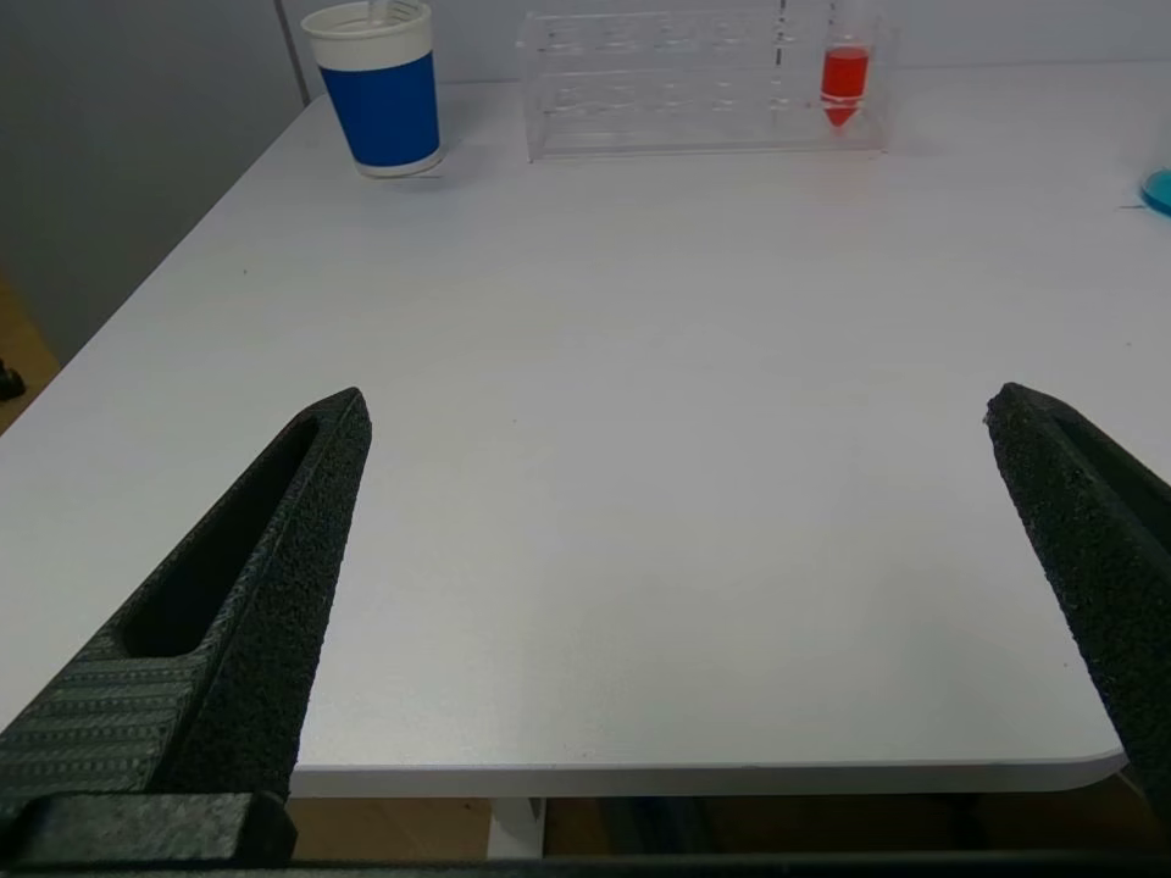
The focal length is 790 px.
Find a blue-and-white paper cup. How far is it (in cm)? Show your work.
Position in the image: (371, 56)
Edge pixels: (329, 92), (434, 84)
Apparent span = √((434 - 329)² + (92 - 84)²) = 105 px
Actual span ≈ 6.5 cm
Distance = focal length × actual span / apparent span = 790 × 6.5 / 105 = 48.9 cm
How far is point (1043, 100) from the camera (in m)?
0.563
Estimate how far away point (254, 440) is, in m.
0.324
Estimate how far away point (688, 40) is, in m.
0.590
